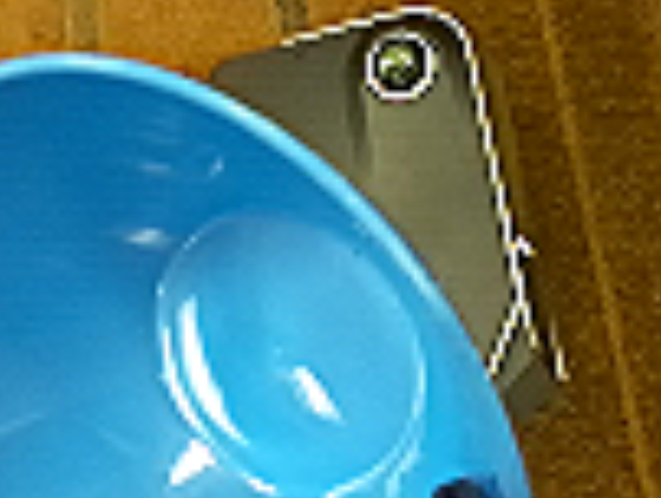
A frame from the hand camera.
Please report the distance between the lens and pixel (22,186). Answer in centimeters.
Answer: Around 16.0 centimeters.
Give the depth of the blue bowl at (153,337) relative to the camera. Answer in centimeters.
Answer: Depth: 19.3 centimeters.
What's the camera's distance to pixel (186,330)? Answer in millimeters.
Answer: Pixel (186,330) sits about 190 millimeters away.
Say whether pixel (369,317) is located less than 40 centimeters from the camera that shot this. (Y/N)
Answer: Y.
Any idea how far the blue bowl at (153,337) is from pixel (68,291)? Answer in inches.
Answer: Looks like 1.1 inches.
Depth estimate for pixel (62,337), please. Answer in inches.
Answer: Roughly 7.2 inches.
